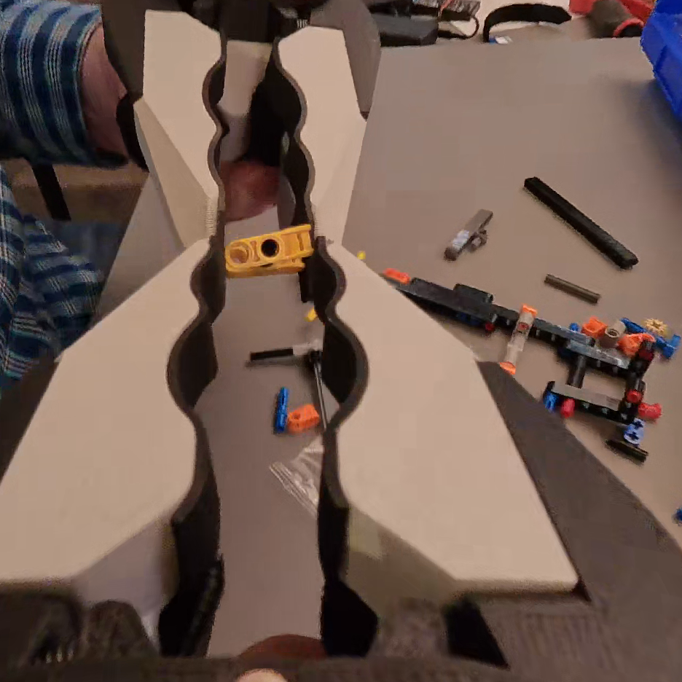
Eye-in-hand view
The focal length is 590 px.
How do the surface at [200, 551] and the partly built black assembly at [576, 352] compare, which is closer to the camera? the surface at [200, 551]
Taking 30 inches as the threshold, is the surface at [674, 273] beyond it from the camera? no
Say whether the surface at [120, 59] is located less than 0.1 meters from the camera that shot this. no
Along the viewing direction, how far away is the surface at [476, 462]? 81 millimeters
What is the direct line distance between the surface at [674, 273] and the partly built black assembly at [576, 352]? 108 millimeters
